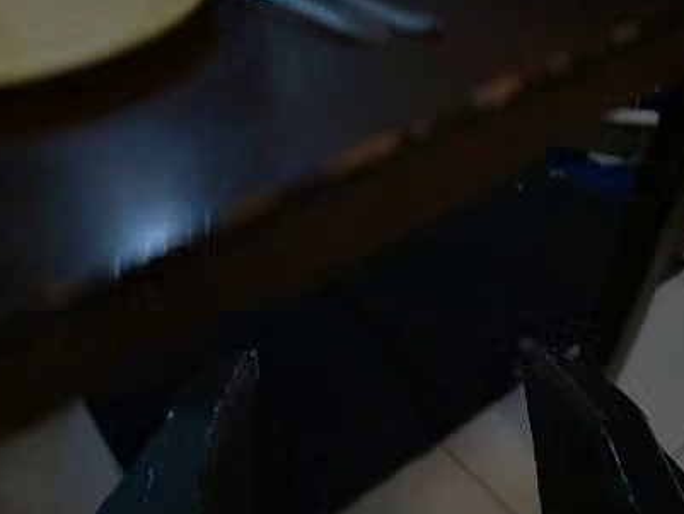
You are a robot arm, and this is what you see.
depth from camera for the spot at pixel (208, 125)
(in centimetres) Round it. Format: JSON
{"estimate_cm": 28}
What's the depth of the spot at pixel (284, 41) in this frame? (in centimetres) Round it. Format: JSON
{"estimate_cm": 33}
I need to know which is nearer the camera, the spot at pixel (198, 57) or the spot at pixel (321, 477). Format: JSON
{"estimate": "spot at pixel (198, 57)"}
